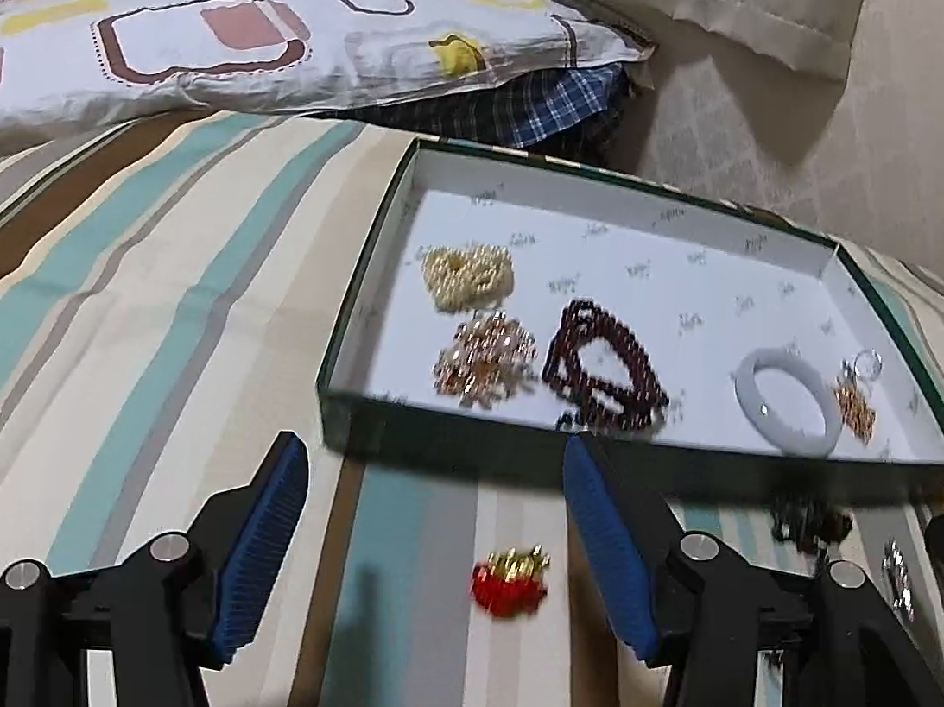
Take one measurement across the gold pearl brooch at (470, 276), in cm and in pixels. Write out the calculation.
Real size ≈ 4.6 cm
Edges: (424, 282), (512, 271)
Size in the image = √((512 − 424)² + (282 − 271)²) = 89 px
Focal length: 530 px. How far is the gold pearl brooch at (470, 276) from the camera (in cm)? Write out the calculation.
Depth = focal length × real size / size in the image = 530 × 4.6 / 89 = 27.4 cm
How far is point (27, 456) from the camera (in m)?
0.16
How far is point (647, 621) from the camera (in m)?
0.06
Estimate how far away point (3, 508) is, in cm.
13.8
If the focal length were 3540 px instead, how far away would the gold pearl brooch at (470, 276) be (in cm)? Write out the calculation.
Depth = focal length × real size / size in the image = 3540 × 4.6 / 89 = 183.0 cm
